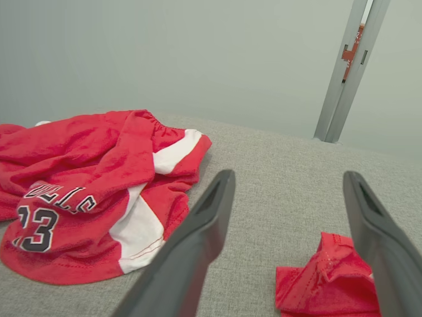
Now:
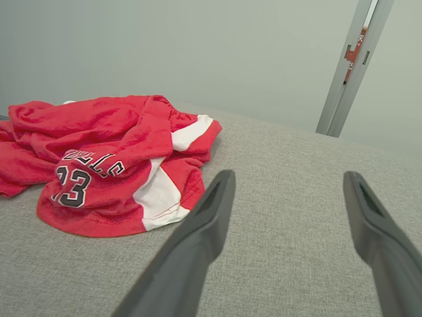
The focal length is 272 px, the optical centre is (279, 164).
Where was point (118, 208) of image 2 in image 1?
[90, 249]
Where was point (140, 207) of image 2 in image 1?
[117, 245]
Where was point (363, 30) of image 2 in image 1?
[360, 27]
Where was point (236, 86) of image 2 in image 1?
[230, 91]
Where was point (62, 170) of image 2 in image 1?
[23, 211]
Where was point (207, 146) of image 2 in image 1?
[195, 166]
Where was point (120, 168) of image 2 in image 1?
[91, 203]
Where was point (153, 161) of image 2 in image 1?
[132, 190]
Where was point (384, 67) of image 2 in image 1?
[384, 66]
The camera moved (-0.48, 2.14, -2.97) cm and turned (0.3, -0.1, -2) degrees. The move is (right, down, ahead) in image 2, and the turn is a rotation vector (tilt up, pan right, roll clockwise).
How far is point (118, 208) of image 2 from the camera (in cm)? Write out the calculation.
Match in image 1: (90, 249)
Lens distortion: small
Without the rotation = (90, 249) rotated by (-0.3, 0.1, 2) degrees = (88, 244)
Shift in y = 244 - 208 = 36 px
Pixels from centre = 244 - 164 = 80 px
Depth = (focal length * move down - pixels from centre * move ahead) / shift = (272 * 2.14 - 80 * (-2.97)) / 36 = (582.08 - (-237.6)) / 36 = 819.68 / 36 = 22.8 cm
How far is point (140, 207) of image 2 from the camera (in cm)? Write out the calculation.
Match in image 1: (117, 245)
Lens distortion: small
Without the rotation = (117, 245) rotated by (-0.3, 0.1, 2) degrees = (115, 241)
Shift in y = 241 - 207 = 34 px
Pixels from centre = 241 - 164 = 77 px
Depth = (focal length * move down - pixels from centre * move ahead) / shift = (272 * 2.14 - 77 * (-2.97)) / 34 = (582.08 - (-228.69)) / 34 = 810.77 / 34 = 23.8 cm
